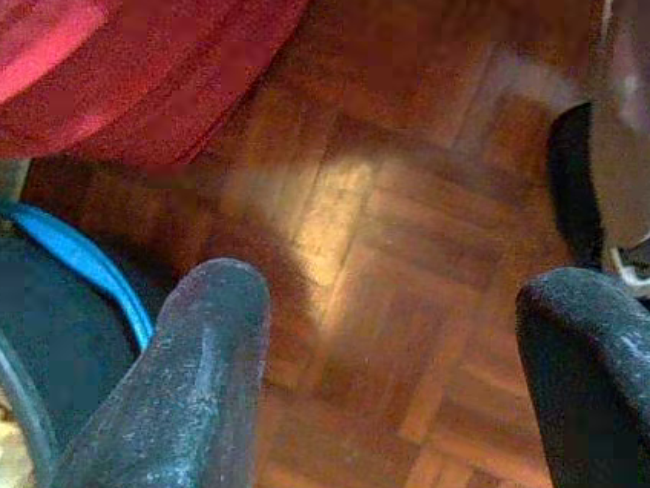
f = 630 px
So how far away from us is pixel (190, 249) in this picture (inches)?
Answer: about 22.9 inches
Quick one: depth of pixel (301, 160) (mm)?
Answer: about 553 millimeters
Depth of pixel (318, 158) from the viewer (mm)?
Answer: about 550 millimeters
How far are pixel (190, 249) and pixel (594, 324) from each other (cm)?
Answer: about 52.8 centimeters
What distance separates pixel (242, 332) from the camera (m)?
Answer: about 0.081 meters
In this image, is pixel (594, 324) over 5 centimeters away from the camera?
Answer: yes
